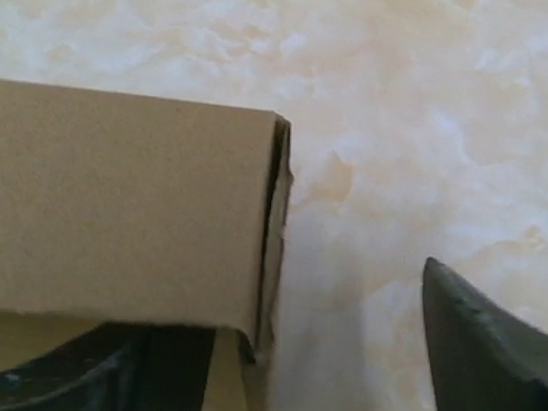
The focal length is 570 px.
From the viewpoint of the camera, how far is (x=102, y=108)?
4.51 inches

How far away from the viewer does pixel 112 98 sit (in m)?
0.12

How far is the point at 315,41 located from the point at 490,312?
0.534ft

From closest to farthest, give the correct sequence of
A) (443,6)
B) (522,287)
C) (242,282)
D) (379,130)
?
(242,282), (522,287), (379,130), (443,6)

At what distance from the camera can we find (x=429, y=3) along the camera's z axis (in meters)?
0.25

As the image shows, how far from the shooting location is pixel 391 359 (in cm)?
18.6

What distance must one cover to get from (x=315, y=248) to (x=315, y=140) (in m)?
0.04

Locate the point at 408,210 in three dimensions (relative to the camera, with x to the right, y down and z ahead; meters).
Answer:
(0.050, 0.002, 0.208)

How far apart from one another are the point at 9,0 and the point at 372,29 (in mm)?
150

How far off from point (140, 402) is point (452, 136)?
171mm

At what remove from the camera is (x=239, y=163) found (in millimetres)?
107

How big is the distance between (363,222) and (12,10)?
16.6 cm

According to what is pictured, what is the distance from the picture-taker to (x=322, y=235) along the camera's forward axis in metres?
0.20

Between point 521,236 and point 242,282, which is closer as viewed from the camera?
point 242,282

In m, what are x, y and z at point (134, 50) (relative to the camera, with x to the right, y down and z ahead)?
(-0.055, -0.062, 0.235)

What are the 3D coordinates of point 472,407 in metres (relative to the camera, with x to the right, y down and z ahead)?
(0.035, 0.035, 0.097)

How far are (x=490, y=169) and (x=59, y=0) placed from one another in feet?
0.62

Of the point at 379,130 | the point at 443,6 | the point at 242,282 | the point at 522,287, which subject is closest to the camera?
the point at 242,282

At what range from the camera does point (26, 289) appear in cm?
9.6

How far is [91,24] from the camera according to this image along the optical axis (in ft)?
0.79

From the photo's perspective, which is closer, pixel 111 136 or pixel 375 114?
pixel 111 136

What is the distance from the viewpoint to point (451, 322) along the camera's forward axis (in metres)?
0.12

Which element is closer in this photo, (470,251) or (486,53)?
(470,251)
